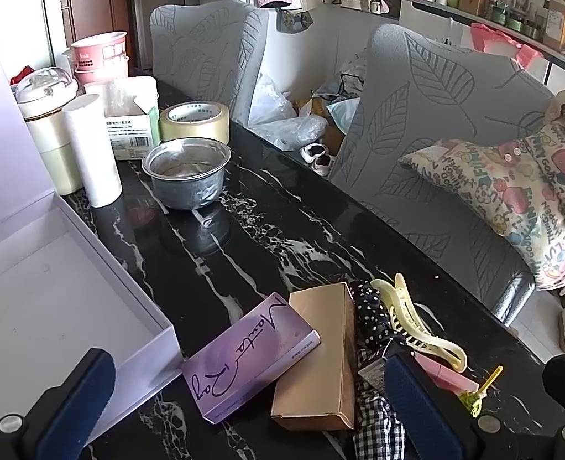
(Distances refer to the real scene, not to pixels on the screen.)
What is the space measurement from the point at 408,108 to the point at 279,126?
142.7 cm

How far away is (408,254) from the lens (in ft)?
1.127

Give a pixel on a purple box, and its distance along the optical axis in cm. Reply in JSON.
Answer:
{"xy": [253, 358], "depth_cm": 20.1}

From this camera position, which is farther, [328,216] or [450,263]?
[450,263]

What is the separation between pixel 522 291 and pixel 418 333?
27.3cm

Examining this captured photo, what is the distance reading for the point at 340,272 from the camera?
317 mm

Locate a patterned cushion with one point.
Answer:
(541, 190)

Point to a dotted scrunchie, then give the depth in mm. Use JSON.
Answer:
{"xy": [372, 316], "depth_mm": 238}

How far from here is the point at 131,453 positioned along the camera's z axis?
17.5 centimetres

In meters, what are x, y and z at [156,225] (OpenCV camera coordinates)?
(-0.134, -0.006, 0.347)

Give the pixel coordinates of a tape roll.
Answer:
[194,122]

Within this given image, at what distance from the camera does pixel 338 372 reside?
0.625ft

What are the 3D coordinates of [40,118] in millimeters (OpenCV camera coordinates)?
(-270, -135, 299)

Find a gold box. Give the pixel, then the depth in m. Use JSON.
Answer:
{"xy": [317, 361], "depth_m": 0.200}

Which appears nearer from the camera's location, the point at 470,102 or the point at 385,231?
the point at 385,231

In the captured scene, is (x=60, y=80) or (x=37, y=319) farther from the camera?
(x=60, y=80)

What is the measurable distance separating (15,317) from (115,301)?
10.7 centimetres

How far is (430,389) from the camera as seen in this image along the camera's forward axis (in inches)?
3.28

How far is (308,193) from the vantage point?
0.411m

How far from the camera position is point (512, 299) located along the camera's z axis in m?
0.394

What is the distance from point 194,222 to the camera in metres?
0.355

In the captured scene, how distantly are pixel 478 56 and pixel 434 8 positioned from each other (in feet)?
3.789

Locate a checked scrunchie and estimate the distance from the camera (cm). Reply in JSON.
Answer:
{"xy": [377, 434], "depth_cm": 18.2}
